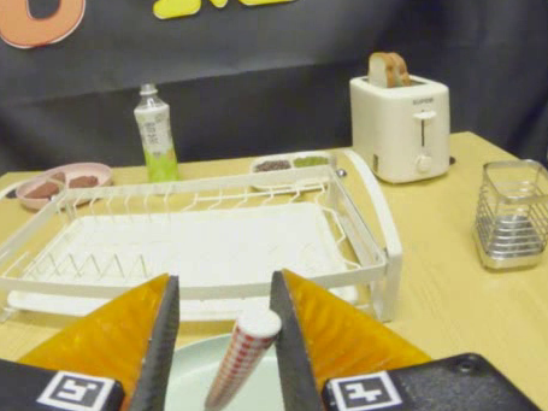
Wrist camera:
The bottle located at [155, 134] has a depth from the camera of 25.1 in.
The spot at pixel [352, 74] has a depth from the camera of 33.3 in.
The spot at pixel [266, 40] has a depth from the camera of 31.8 in.
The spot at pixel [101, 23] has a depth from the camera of 29.3 in.
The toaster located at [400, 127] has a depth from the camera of 22.2 in.
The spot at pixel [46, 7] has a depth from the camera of 27.4 in.
